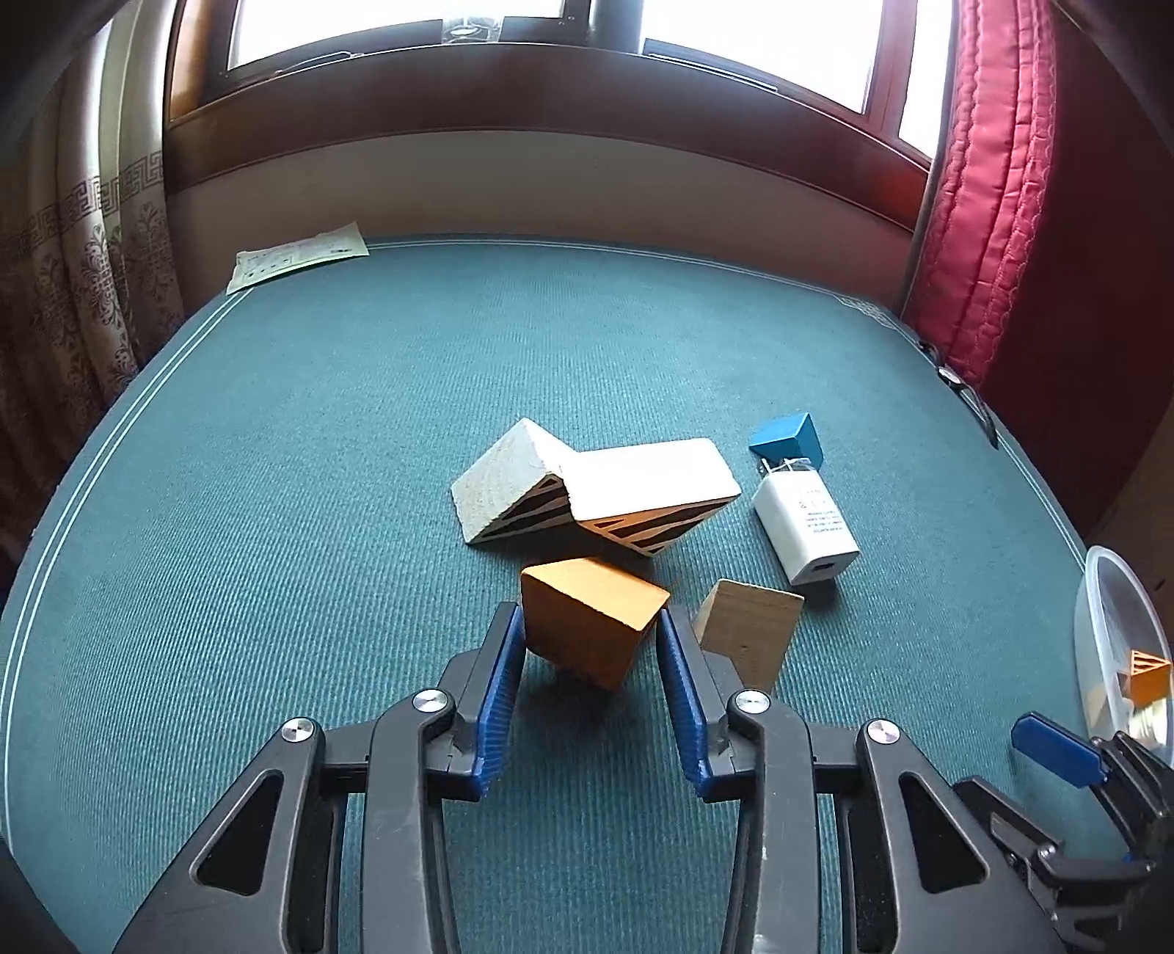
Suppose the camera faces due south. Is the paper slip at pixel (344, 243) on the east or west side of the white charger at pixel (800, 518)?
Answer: east
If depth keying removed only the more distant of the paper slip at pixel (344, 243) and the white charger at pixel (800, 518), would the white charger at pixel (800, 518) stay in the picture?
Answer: yes
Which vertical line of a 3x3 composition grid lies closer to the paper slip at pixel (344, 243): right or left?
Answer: left
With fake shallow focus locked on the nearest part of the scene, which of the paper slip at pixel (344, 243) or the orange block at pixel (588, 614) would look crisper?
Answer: the orange block
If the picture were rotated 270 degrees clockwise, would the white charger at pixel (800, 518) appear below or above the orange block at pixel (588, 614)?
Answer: above
